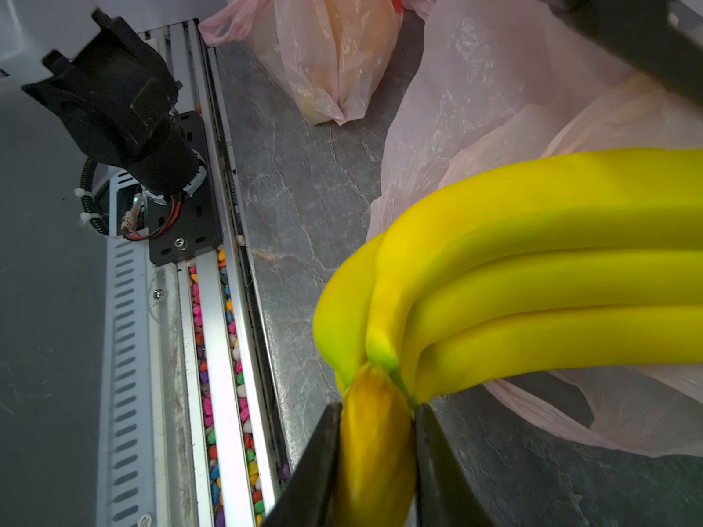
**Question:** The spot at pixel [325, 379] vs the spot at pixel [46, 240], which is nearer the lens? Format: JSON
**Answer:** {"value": "spot at pixel [325, 379]"}

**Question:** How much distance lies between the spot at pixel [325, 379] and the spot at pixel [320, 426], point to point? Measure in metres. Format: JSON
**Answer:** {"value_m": 0.188}

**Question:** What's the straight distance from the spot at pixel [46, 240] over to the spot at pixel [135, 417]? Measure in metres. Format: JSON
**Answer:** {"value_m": 0.224}

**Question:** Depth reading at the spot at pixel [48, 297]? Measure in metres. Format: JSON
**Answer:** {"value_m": 0.327}

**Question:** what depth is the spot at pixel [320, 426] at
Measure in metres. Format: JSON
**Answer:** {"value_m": 0.084}

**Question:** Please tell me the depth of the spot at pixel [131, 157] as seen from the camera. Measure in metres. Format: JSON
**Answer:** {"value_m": 0.276}

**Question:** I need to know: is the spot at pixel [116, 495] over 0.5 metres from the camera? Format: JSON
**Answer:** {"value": false}

